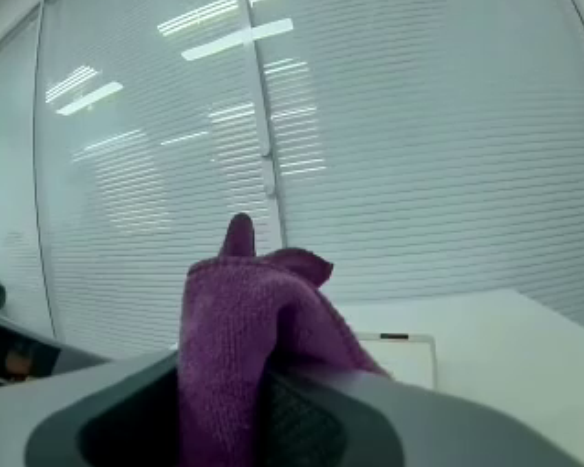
- Camera distance of pixel [74, 275] in m? Tell me briefly.
- Maybe 0.905 meters.
- Determine whether pixel [141, 132] is located at a distance greater than 1.1 meters from the camera. (Y/N)
- N
- Pixel [112, 88] is how far from the camera in m? Tell me briefly.
- Looks like 0.793 meters.
- Please determine whether pixel [456, 68] is closer to the camera than pixel [162, 207]. (Y/N)
- Y
- Which is more close to camera, pixel [77, 63] or pixel [43, 299]? Tell me briefly.
- Pixel [77, 63].
- What is the distance between pixel [112, 88] and pixel [43, 299], measured point to point in m? Tell me briefly.
- Looks like 1.034 meters.
